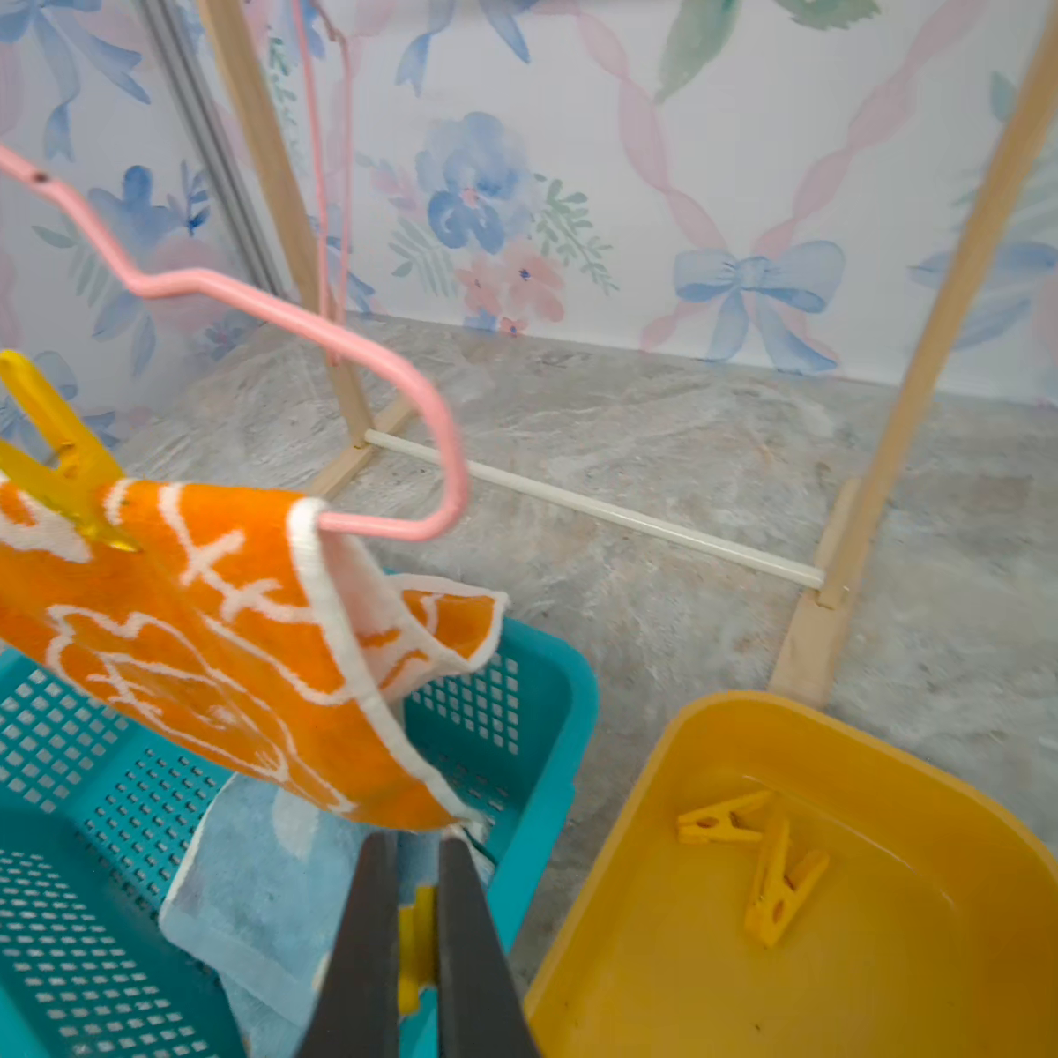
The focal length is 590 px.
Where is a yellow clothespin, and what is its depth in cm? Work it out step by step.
Pixel: (66, 487)
Opposite edges: (29, 495), (87, 427)
Apparent span = sqrt((87 - 29)**2 + (495 - 427)**2) = 89 px
Physical span ~ 2.3 cm
Depth = focal length * physical span / apparent span = 590 * 2.3 / 89 = 15.2 cm
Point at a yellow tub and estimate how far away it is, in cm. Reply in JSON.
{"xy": [931, 953], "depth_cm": 28.0}
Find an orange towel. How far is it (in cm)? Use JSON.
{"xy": [249, 637], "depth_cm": 16.2}
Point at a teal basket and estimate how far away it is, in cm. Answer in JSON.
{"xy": [32, 817], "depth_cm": 40.0}
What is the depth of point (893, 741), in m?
0.348
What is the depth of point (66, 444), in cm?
15.5
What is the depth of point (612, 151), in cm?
56.0
